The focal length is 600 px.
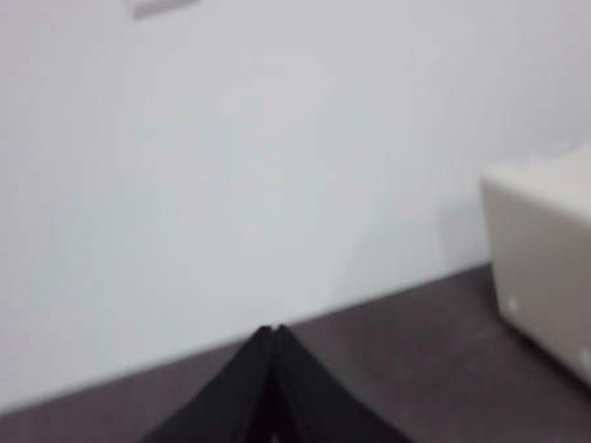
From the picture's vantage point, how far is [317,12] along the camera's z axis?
0.75 meters

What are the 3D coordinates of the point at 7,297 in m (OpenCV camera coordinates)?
(-0.374, 0.099, 0.769)

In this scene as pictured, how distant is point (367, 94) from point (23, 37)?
425mm

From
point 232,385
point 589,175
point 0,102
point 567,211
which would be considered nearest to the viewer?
point 232,385

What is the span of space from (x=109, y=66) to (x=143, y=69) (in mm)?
40

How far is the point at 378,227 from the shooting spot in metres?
0.85

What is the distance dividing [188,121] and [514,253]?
41.3 centimetres

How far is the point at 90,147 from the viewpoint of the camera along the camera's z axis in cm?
74.0

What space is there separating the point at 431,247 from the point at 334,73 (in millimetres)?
290

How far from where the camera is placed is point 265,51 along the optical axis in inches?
29.48

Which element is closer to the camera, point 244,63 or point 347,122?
point 244,63

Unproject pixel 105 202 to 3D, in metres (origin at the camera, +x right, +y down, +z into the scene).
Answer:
(-0.243, -0.025, 0.761)

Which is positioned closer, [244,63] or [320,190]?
[244,63]

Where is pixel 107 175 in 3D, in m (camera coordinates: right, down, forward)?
(-0.237, -0.058, 0.753)

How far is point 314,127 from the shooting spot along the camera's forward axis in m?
0.79

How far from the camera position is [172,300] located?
0.82m

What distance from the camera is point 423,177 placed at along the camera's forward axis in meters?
0.84

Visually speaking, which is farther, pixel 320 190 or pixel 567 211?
pixel 320 190

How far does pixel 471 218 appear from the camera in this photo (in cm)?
87.9

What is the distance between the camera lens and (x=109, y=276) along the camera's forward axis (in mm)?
789

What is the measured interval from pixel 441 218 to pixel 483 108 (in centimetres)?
16.1

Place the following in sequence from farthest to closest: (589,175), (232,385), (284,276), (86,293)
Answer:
1. (284,276)
2. (86,293)
3. (589,175)
4. (232,385)

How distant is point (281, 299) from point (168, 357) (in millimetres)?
179
